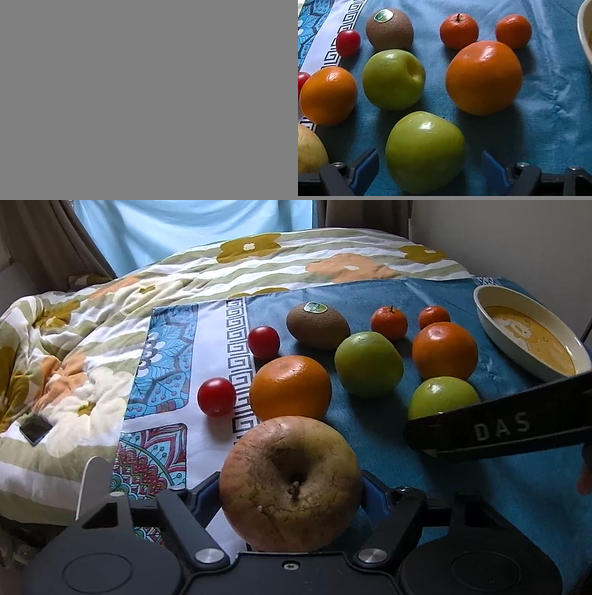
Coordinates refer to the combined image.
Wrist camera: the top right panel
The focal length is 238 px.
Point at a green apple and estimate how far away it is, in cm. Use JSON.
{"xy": [424, 151], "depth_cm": 14.1}
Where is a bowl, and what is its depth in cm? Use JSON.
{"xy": [587, 54], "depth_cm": 16.4}
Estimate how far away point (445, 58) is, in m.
0.24
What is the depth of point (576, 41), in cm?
21.3
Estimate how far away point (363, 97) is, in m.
0.23
